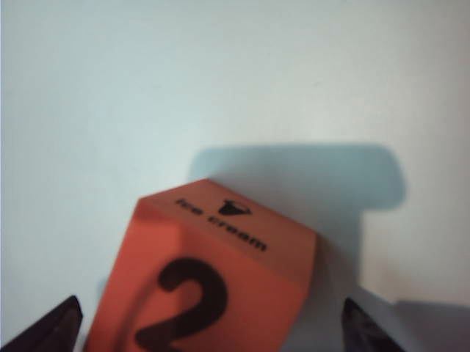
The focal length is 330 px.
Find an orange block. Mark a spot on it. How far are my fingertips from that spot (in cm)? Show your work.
Where the fingertips would meet: at (208, 310), depth: about 9.5 cm
Orange block: at (211, 274), depth: about 8.6 cm
Forward = object depth - fingertip depth = 8.6 - 9.5 = -0.9 cm
Right of the fingertips: about 0.2 cm
Down from the fingertips: about -1.3 cm
Distance = sqrt(forward^2 + right^2 + down^2) = sqrt((-0.9)^2 + 0.2^2 + (-1.3)^2) = 1.6 cm
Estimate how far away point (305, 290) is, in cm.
8.0
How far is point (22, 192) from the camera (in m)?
0.166
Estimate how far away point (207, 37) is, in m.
0.138
